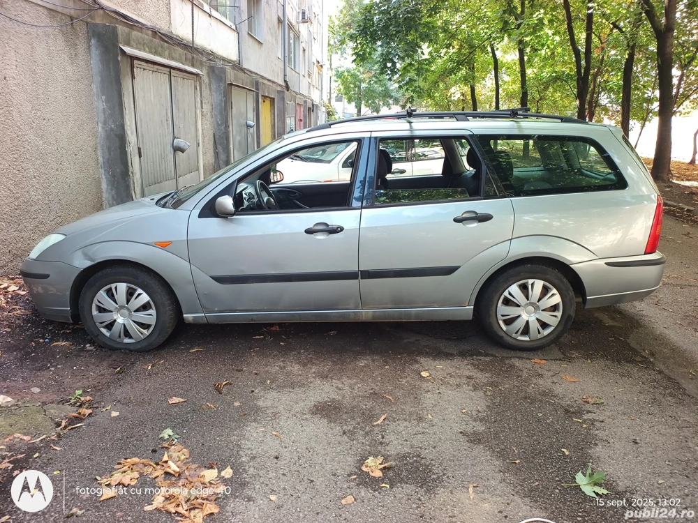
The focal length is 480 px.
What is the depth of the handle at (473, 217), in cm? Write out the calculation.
Opposite edges: (453, 218), (493, 217)
Actual size ≈ 23.9 cm
Size in pixels = √((493 - 453)² + (218 - 217)²) = 40 px
Depth = focal length × actual size / size in pixels = 480 × 23.9 / 40 = 286.8 cm
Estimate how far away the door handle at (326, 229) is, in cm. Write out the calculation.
Opposite edges: (304, 229), (344, 229)
Actual size ≈ 24.1 cm
Size in pixels = 344 - 304 = 40 px
Depth = focal length × actual size / size in pixels = 480 × 24.1 / 40 = 289.2 cm
